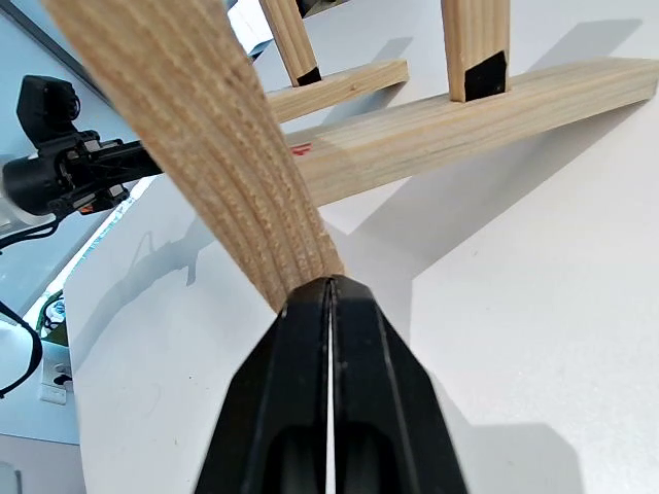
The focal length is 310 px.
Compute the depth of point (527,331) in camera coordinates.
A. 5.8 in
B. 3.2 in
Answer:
A.
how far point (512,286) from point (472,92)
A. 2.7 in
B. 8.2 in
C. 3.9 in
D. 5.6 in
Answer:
C.
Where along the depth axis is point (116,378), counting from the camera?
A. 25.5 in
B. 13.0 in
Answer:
B.
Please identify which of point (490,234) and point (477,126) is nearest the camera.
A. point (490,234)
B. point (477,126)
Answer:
B.
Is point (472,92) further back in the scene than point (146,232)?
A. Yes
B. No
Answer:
B.
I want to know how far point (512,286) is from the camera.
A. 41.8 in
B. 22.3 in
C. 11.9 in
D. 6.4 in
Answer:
D.
